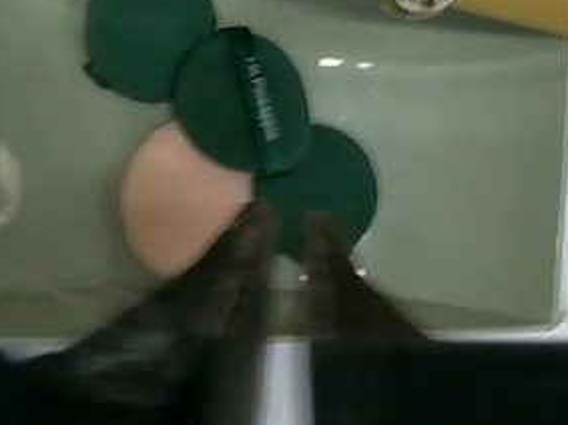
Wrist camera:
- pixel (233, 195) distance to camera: 27.6cm
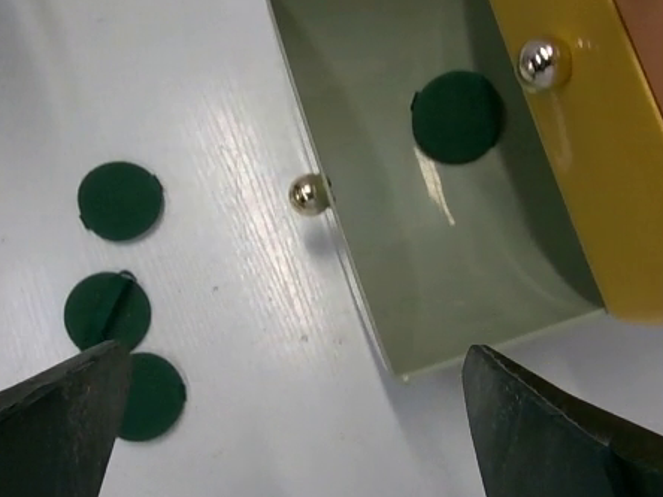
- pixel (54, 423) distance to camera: 10.6cm
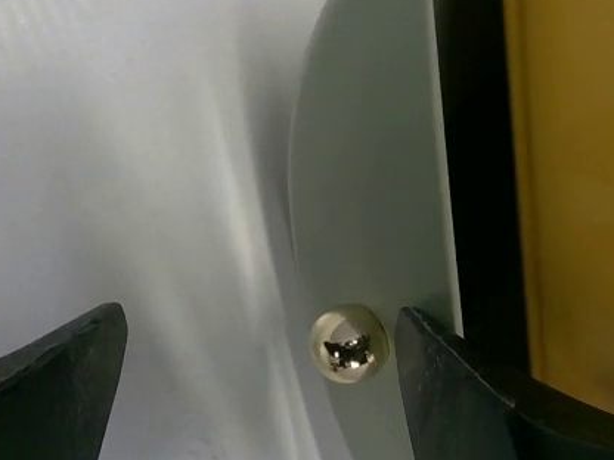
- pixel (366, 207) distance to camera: 14.3cm
